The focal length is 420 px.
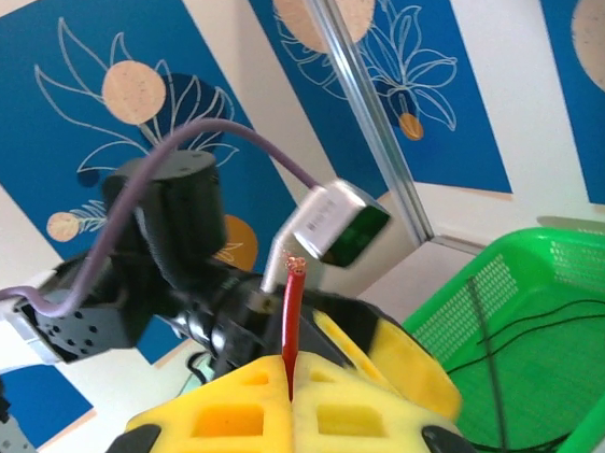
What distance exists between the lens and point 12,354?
0.301 metres

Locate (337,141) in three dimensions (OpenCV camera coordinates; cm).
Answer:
(7.2, -17.7, 88.6)

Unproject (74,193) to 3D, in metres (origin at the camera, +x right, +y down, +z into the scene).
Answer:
(-0.383, -0.056, 0.692)

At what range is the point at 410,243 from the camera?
1014 millimetres

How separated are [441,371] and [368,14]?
2.225 ft

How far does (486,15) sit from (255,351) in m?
0.567

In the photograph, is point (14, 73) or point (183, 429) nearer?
point (183, 429)

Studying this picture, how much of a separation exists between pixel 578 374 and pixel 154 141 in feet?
2.360

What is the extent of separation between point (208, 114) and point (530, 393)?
66.0cm

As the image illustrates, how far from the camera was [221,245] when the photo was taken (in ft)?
0.877

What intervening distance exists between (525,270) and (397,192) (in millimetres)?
344

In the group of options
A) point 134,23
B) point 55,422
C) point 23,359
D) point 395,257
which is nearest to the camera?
point 23,359

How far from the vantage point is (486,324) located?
65.9cm

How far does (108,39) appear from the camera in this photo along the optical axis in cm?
67.4

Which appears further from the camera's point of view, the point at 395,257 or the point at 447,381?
the point at 395,257

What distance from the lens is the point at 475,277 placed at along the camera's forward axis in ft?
2.153

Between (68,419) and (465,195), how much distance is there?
0.852m

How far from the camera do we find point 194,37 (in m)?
0.731

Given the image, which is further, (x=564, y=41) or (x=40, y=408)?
(x=40, y=408)

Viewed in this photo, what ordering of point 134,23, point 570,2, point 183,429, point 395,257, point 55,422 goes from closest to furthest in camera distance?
point 183,429 → point 570,2 → point 134,23 → point 55,422 → point 395,257

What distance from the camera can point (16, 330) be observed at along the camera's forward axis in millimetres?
289

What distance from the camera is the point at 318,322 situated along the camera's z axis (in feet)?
0.624

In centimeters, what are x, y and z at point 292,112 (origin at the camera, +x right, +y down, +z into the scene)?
(-2.1, -22.5, 83.4)
